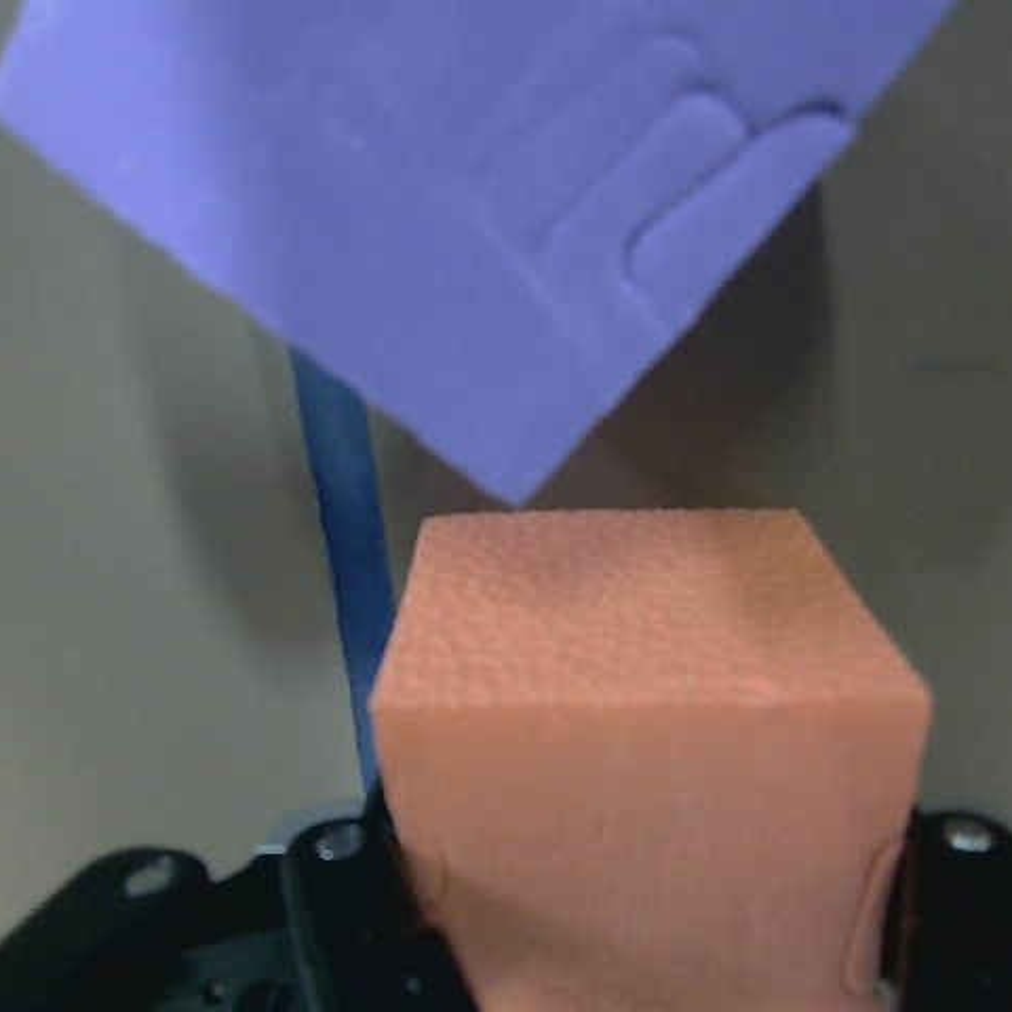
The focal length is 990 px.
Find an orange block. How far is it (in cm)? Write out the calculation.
Position in the image: (650, 722)
Endpoints: (382, 761), (918, 761)
Apparent size = 918 - 382 = 536 px
True size ≈ 5.7 cm
Depth = focal length · true size / apparent size = 990 · 5.7 / 536 = 10.5 cm
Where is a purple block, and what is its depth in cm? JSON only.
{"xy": [481, 201], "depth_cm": 8.5}
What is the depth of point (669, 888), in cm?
11.1
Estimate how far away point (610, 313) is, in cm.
8.9
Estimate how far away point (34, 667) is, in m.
0.164
